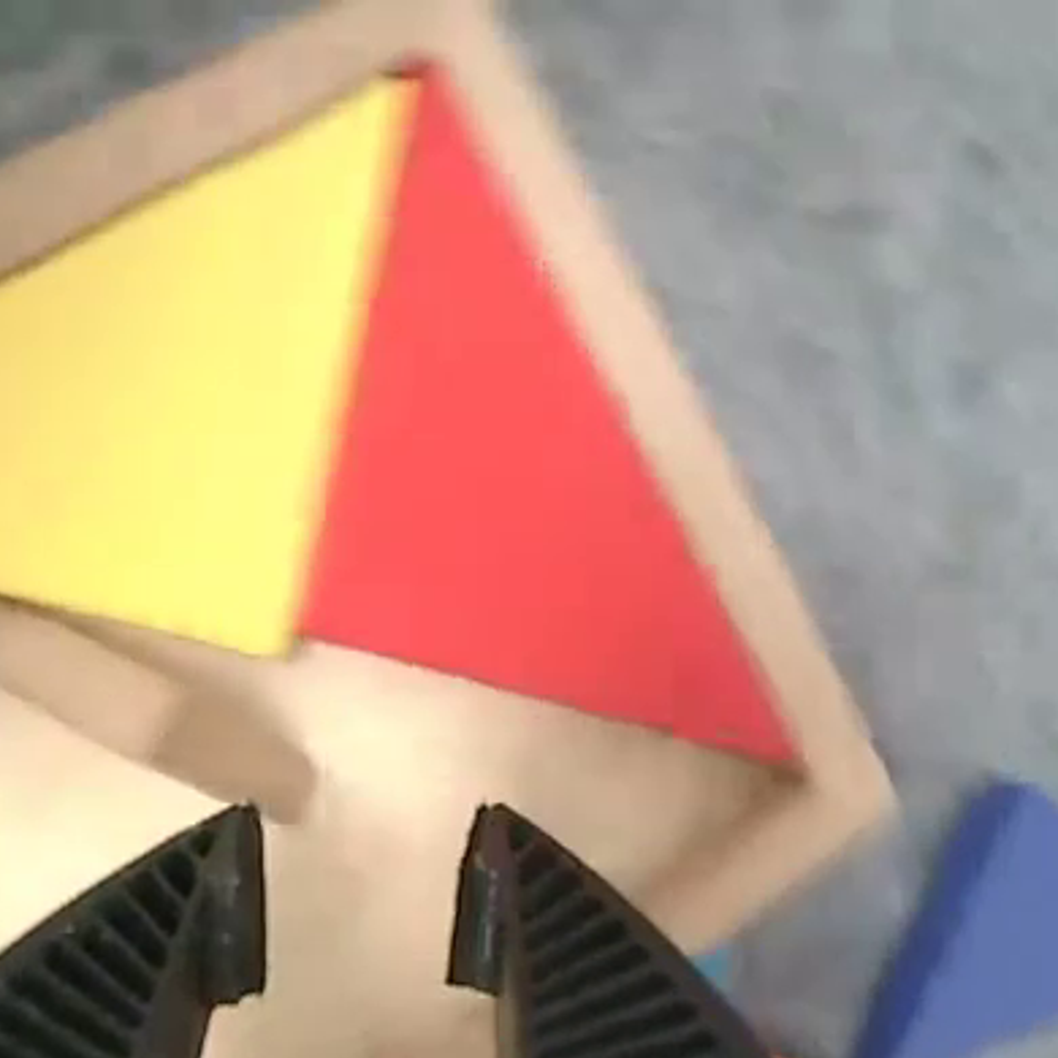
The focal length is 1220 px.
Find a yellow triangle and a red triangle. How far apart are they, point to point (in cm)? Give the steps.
Yellow triangle: pixel (85, 408), depth ~ 13.4 cm
Red triangle: pixel (503, 519), depth ~ 14.8 cm
Gap across the image ~ 4.9 cm
Depth gap = 14.8 - 13.4 = 1.4 cm
Total distance = sqrt(gap across the image**2 + depth gap**2) = sqrt(4.9**2 + 1.4**2) = 5.1 cm
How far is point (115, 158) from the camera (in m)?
0.136
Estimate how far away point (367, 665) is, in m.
0.151
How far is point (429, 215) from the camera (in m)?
0.143
